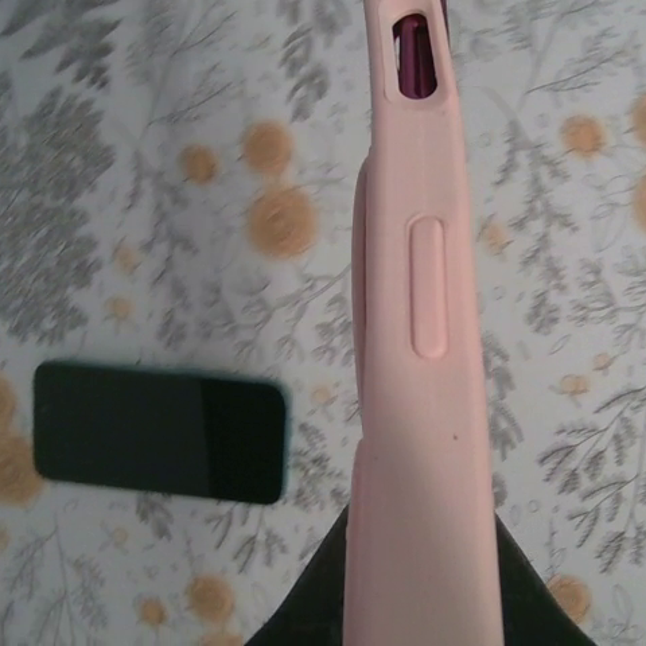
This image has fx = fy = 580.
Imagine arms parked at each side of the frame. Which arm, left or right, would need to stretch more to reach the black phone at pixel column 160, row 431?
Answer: right
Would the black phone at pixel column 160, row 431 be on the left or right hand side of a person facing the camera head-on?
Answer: right
